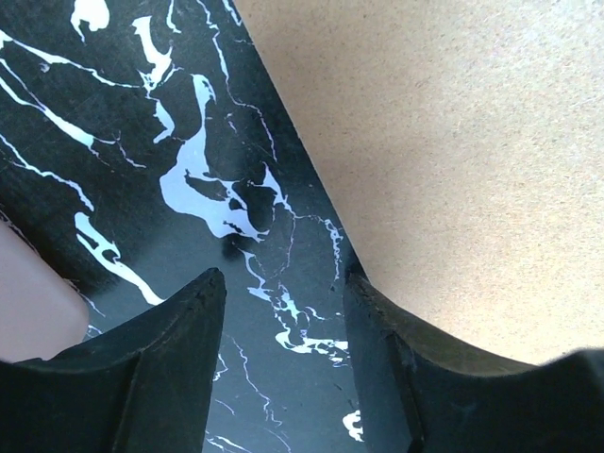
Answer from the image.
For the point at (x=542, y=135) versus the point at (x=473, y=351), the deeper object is the point at (x=542, y=135).
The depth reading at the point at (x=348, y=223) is 0.134 m.
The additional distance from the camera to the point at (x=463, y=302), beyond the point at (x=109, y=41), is 0.038 m.
